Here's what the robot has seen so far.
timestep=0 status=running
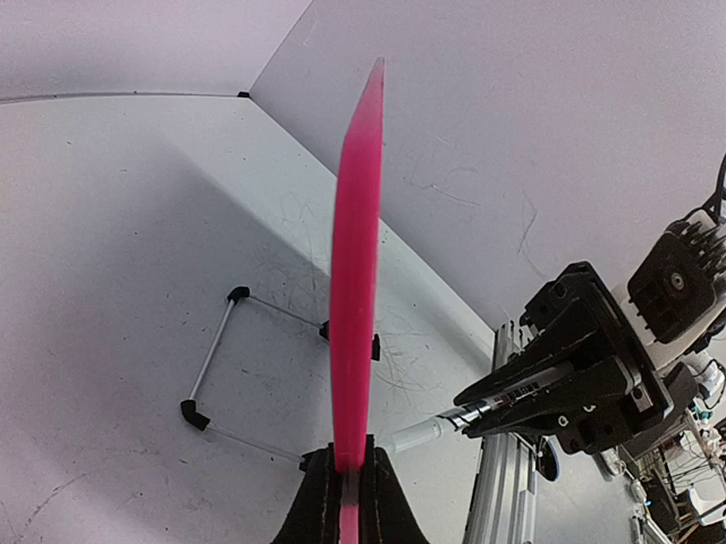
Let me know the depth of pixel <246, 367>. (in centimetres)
about 32.1 centimetres
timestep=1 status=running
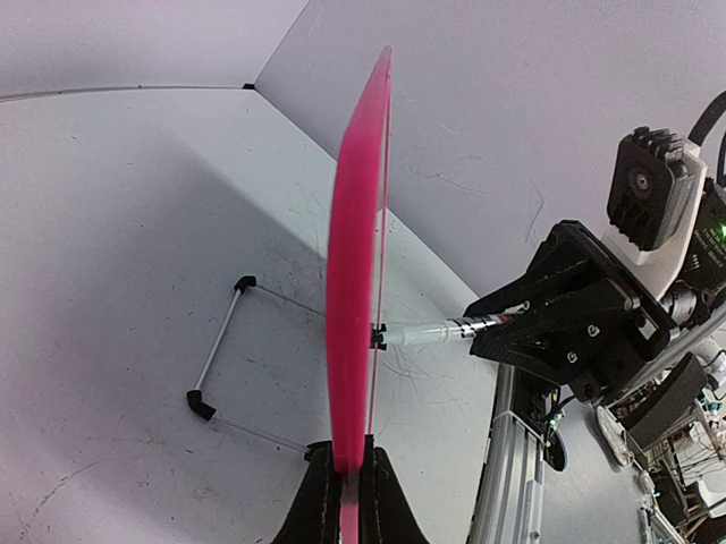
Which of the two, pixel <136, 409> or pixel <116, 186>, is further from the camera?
pixel <116, 186>
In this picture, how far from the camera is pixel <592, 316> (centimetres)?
about 15.9 centimetres
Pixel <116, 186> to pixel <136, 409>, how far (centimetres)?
about 24.4 centimetres
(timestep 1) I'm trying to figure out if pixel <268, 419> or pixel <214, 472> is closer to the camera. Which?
pixel <214, 472>
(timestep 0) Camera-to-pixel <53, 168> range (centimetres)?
about 30.7 centimetres
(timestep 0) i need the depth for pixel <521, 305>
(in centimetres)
about 71.7 centimetres
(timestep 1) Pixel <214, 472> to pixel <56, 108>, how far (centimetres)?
about 46.1 centimetres
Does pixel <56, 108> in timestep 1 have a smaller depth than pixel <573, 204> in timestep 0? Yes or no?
yes
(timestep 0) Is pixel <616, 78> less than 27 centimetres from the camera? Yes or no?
no
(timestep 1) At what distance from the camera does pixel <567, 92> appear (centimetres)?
about 57.1 centimetres
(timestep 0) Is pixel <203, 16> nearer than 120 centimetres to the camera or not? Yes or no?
yes
